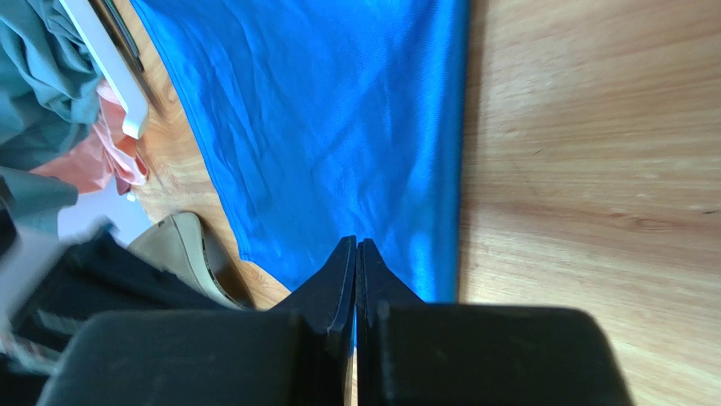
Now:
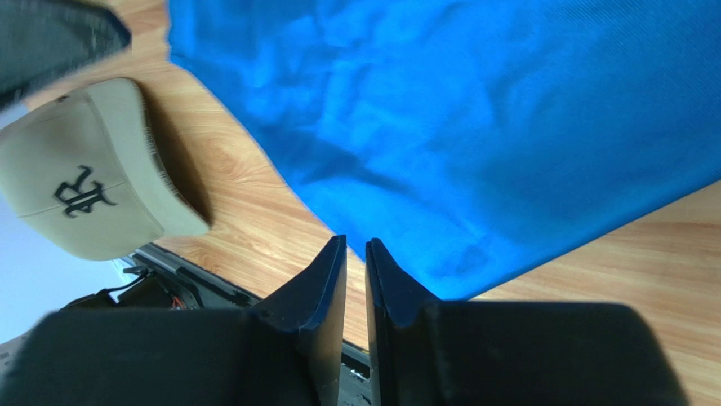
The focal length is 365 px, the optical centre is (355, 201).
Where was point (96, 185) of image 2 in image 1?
hidden
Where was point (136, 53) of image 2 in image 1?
[197, 201]
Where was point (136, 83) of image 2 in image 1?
[200, 217]
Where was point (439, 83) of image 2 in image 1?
hidden
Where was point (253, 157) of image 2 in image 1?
[266, 273]
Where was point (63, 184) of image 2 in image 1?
hidden
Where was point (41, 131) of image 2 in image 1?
[147, 250]
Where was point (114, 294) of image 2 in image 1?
hidden
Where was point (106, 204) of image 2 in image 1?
hidden
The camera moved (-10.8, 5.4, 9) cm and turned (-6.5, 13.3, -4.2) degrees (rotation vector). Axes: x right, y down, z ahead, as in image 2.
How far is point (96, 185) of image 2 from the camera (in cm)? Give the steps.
Same point in image 1: hidden, so can't triangulate
Depth by eye: about 33.5 cm
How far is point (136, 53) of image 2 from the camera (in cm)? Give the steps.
Same point in image 1: (197, 201)
Lens distortion: small
Without the rotation = (197, 201) rotated by (6.5, -13.3, 4.2) degrees = (83, 139)
Shift in y = 139 - 53 = 86 px
Pixels from centre = 139 - 201 = -62 px
Depth = (focal length * move down - pixels from centre * move ahead) / shift = (365 * 5.4 - (-62) * 9) / 86 = (1971 - (-558)) / 86 = 2529 / 86 = 29.4 cm
